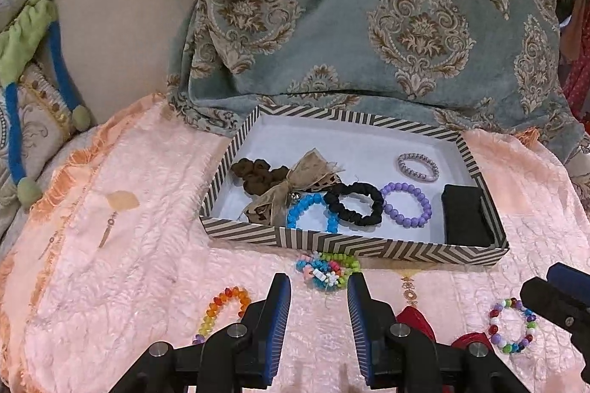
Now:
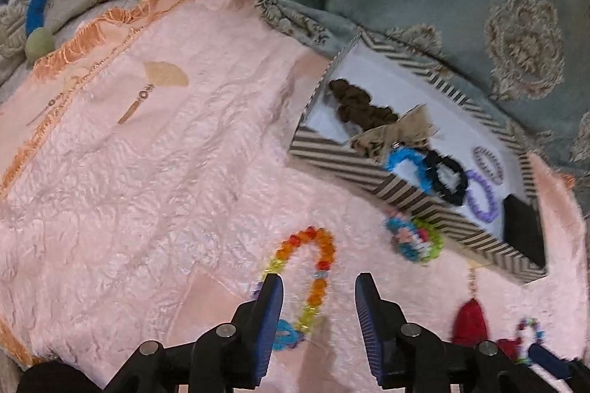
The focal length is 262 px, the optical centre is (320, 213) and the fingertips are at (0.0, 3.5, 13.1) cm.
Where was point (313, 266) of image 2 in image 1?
[236, 317]
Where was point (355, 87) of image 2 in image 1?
[251, 162]
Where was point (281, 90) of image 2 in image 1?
[199, 187]
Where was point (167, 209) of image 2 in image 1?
[133, 299]
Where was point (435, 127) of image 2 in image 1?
[332, 163]
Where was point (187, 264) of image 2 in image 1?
[147, 331]
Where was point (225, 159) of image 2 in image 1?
[161, 257]
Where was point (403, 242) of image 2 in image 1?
[310, 278]
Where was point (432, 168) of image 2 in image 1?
[332, 203]
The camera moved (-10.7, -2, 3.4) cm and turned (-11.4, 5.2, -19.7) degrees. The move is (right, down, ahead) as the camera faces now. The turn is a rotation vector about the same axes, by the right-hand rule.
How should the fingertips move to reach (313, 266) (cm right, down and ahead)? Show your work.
In image 1: (236, 317)
Lens distortion: too large to triangulate
Depth by eye ≈ 17.3 cm
Right of the camera = (x − centre x) × depth ÷ focal length = (313 − 320) × 17.3 ÷ 262 = -0.5 cm
Down from the camera = (y − centre y) × depth ÷ focal length = (266 − 213) × 17.3 ÷ 262 = 3.5 cm
Offset = (right, down, depth) − fingertips = (-0.5, 3.5, 17.3) − (0.0, 3.5, 13.1) = (-0.5, 0.0, 4.2) cm
Between the fingers? no
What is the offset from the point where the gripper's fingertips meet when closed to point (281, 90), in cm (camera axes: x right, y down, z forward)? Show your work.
In image 1: (199, 187)
Lens distortion: too large to triangulate
Depth by eye ≈ 22.9 cm
Right of the camera ≈ -3.6 cm
Down from the camera ≈ -11.8 cm
Offset = (right, down, depth) − fingertips = (-3.6, -11.8, 22.9) − (0.0, 3.5, 13.1) = (-3.6, -15.3, 9.8) cm
Between the fingers? no
